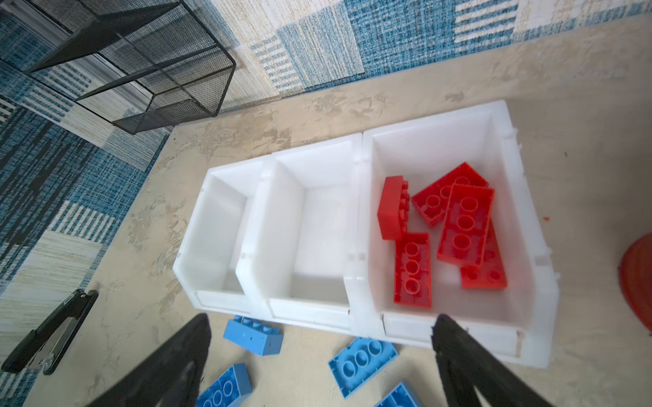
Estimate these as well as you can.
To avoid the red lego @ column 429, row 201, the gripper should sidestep left.
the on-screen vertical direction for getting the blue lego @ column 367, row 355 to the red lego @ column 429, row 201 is up
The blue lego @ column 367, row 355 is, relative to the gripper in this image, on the right.
